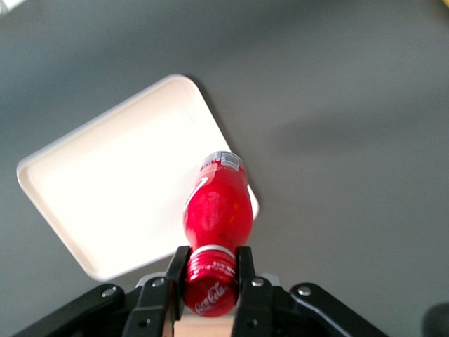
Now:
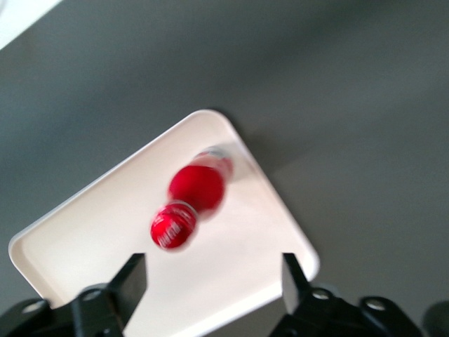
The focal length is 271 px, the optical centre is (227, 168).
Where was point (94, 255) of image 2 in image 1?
[85, 185]
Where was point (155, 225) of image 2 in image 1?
moved
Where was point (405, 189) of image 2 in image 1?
[333, 157]
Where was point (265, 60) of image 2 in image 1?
[232, 40]
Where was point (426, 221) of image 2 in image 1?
[347, 185]
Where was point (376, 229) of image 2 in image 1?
[308, 187]
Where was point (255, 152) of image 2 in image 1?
[218, 114]
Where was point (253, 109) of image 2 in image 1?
[219, 79]
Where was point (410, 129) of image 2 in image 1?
[342, 109]
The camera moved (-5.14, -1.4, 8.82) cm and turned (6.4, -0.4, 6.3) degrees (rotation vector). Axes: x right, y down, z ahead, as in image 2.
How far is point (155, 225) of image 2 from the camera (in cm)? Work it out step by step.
In image 1: it moved, so can't triangulate
Estimated depth ~ 18.2 cm
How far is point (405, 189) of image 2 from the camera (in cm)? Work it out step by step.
In image 1: (333, 157)
Lens distortion: small
With the camera's turn undone = (333, 157) rotated by (-6.4, 0.4, -6.3) degrees = (335, 176)
Shift in x = 335 - 405 = -70 px
Pixels from centre = 335 - 227 = 108 px
Depth = (focal length * move right - pixels from centre * move ahead) / shift = (271 * (-5.14) - 108 * 8.82) / (-70) = (-1392.94 - 952.56) / (-70) = -2345.5 / (-70) = 33.5 cm
